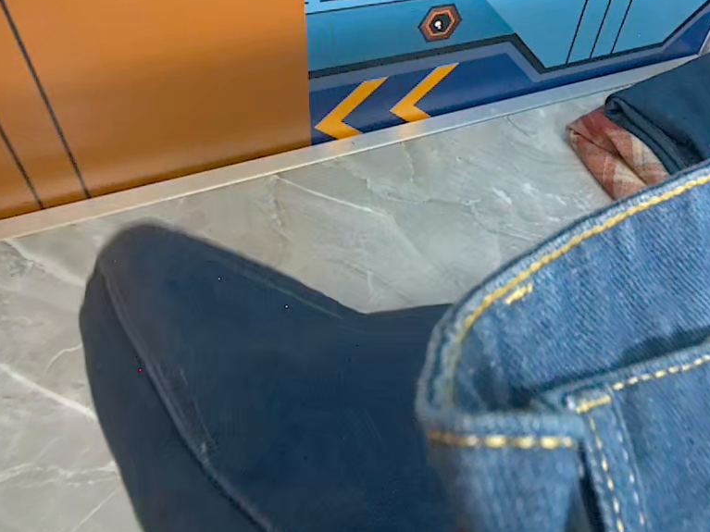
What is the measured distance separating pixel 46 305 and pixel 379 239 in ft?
0.854

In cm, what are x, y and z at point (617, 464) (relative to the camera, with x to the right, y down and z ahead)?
(3.6, 2.5, 8.4)

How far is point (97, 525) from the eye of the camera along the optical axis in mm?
502

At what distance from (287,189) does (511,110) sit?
265 millimetres

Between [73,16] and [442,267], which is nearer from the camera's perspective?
[73,16]

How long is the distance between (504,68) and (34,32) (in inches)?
17.33

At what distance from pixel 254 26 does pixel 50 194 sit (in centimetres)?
23.4

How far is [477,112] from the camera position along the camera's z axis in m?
0.705

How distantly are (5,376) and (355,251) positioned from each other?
263mm

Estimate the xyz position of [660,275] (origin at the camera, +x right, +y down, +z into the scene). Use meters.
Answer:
(0.051, 0.002, 0.097)

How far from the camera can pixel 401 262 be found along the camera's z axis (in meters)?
0.598

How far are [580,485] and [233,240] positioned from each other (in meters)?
0.549

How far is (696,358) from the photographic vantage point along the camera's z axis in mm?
87

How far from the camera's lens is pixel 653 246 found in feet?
0.314

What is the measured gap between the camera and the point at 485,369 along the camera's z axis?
89mm

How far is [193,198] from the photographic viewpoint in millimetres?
632

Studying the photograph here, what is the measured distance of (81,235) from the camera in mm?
612

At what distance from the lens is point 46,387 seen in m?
0.549

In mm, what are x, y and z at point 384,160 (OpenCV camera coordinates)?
(33, -104, 658)
